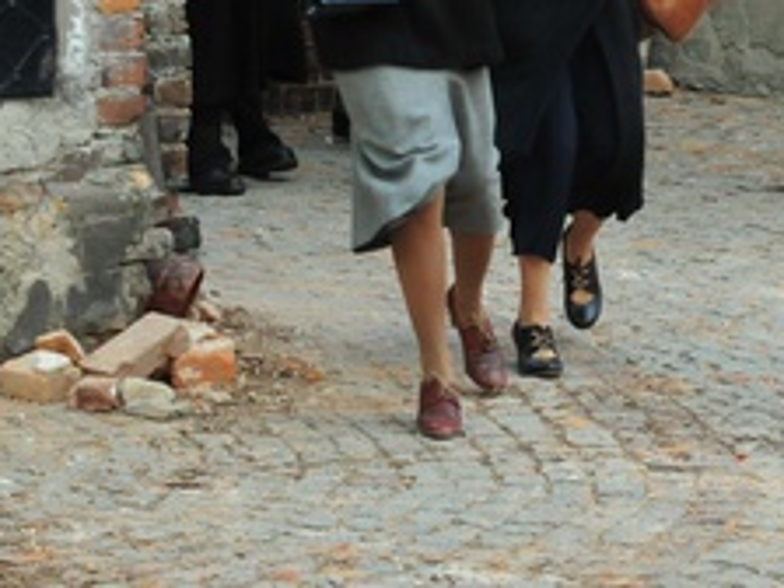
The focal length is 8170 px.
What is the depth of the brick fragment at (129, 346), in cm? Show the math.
Endpoints: (98, 376), (183, 319)
True span ≈ 22.7 cm
Span in the image = √((183 - 98)² + (376 - 319)²) = 102 px
Depth = focal length × true span / span in the image = 8170 × 22.7 / 102 = 1818.2 cm
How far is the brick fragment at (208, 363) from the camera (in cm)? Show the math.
Endpoints: (170, 368), (240, 368)
True span ≈ 15.6 cm
Span in the image = 240 - 170 = 70 px
Depth = focal length × true span / span in the image = 8170 × 15.6 / 70 = 1820.7 cm
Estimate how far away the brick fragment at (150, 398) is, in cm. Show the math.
Endpoints: (119, 395), (182, 406)
True span ≈ 13.9 cm
Span in the image = √((182 - 119)² + (406 - 395)²) = 64 px
Depth = focal length × true span / span in the image = 8170 × 13.9 / 64 = 1774.4 cm
